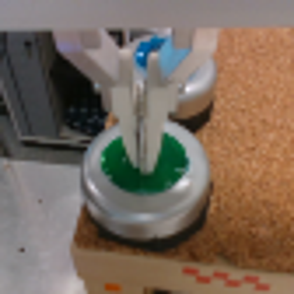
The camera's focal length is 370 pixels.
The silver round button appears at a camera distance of 17.4cm.
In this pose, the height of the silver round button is 3.7cm.
